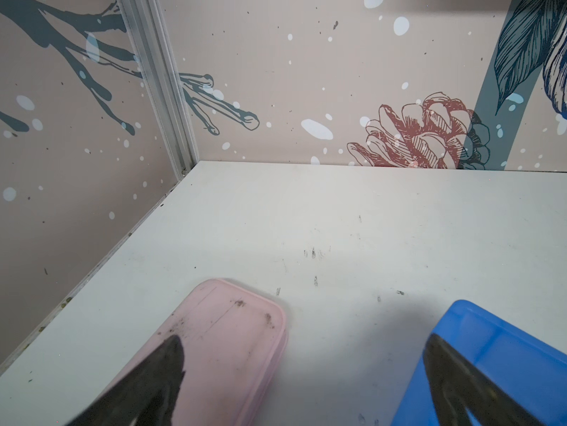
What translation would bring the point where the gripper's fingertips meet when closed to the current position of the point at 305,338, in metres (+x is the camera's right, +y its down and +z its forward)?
(0.012, 0.050, 0.107)

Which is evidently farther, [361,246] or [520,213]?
[520,213]

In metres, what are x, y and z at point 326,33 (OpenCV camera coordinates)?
(0.071, -0.271, 0.375)

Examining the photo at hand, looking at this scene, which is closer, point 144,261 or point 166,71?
point 144,261

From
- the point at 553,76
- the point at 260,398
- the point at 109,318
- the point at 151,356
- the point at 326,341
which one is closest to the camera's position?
the point at 151,356

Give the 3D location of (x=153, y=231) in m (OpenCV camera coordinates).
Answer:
(-0.167, 0.023, 0.324)

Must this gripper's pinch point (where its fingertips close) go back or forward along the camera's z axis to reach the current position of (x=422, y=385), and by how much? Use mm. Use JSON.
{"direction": "forward", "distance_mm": 26}

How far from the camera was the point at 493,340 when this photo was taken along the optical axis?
145mm

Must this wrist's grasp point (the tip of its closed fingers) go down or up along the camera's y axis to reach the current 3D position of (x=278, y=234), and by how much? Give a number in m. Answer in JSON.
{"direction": "up", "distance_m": 0.023}

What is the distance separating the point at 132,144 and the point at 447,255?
0.478 m

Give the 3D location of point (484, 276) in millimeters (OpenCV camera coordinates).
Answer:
(212, 62, 235)

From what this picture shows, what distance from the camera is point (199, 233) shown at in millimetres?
316

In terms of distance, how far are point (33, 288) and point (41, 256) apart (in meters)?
0.032

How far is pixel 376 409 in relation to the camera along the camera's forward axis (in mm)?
161

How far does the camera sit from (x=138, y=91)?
0.407 m

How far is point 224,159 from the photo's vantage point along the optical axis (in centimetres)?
52.1

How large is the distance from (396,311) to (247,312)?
134mm

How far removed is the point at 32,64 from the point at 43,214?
0.149 metres

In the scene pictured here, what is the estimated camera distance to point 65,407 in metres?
0.182

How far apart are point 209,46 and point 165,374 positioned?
1.507 ft

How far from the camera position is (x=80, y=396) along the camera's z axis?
0.611 ft

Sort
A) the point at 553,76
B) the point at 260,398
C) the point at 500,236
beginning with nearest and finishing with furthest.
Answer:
the point at 260,398 → the point at 500,236 → the point at 553,76

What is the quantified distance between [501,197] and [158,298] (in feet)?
1.552

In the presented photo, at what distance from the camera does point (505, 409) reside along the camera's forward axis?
57 mm

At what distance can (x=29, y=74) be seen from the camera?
268 millimetres

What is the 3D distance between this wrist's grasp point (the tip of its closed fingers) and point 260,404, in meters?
0.109

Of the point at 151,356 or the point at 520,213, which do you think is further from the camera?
the point at 520,213
